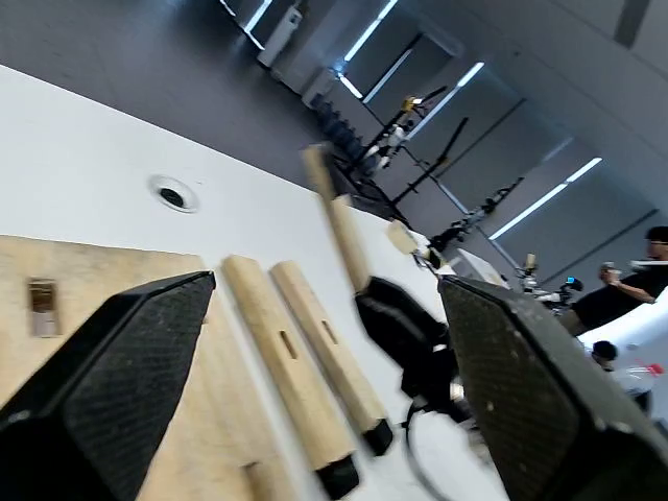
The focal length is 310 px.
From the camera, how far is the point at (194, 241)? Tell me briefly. From the lens, the point at (194, 241) is about 33.3 centimeters away.
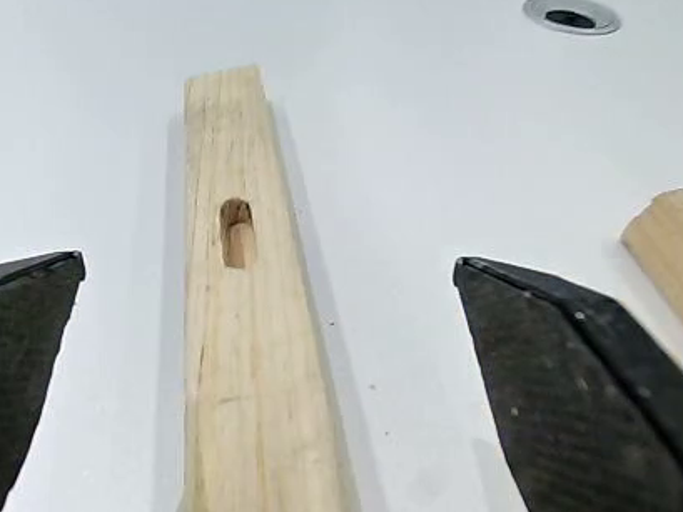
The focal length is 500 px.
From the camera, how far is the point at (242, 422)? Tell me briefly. From the lens, the point at (242, 422) is about 12.1 centimeters away.
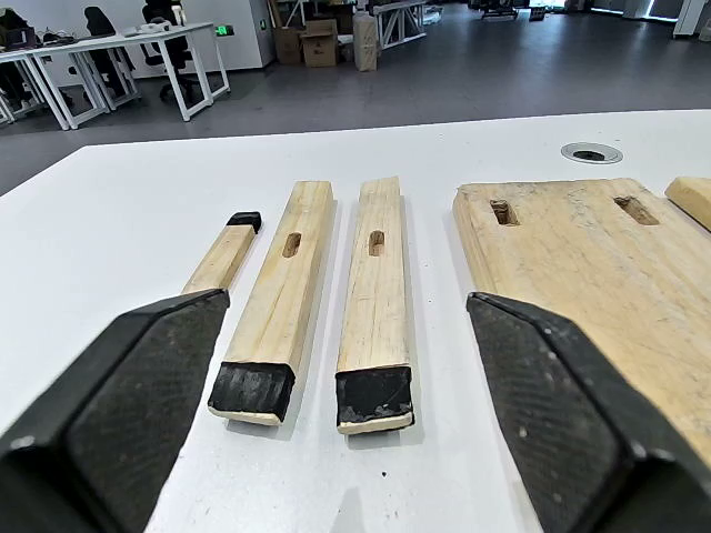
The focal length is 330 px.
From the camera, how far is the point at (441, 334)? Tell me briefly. From the lens, the point at (441, 334) is about 20.4 centimeters away.
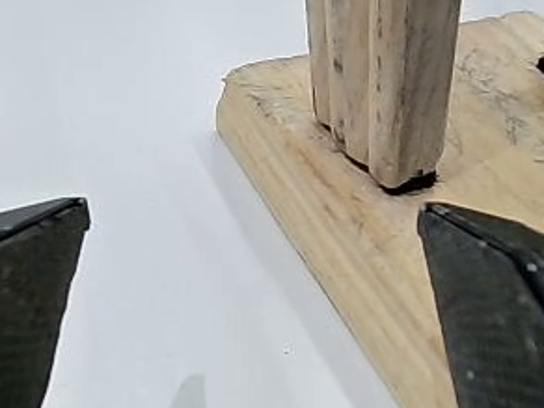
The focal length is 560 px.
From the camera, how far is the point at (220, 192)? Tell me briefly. From the lens, the point at (220, 192) is about 18.4 centimeters away.
